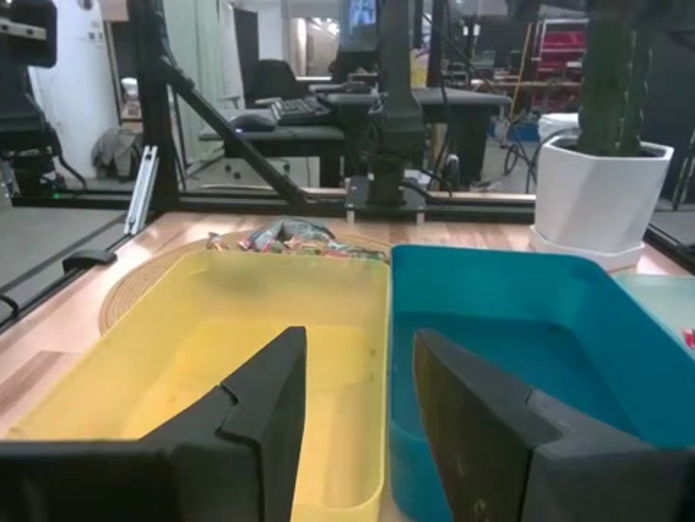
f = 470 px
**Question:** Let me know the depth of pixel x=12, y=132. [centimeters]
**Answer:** Its depth is about 72.7 cm.

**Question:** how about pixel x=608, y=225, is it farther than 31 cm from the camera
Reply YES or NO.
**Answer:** YES.

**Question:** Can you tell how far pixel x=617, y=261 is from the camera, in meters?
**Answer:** It's 0.583 m away.

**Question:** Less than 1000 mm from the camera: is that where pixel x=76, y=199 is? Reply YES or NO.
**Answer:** YES.

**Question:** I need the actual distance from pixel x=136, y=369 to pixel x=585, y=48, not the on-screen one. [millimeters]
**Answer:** It's about 581 mm.

